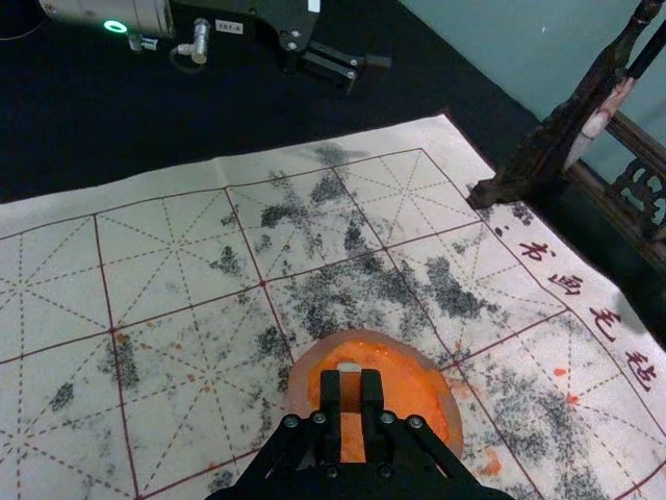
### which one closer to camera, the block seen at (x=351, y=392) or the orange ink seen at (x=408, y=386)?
The block is nearer the lens.

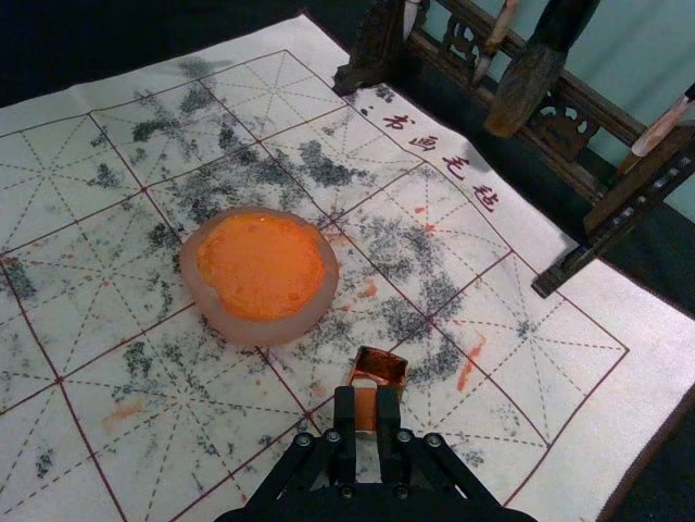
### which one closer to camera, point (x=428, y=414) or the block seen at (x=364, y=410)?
The block seen at (x=364, y=410) is nearer the lens.

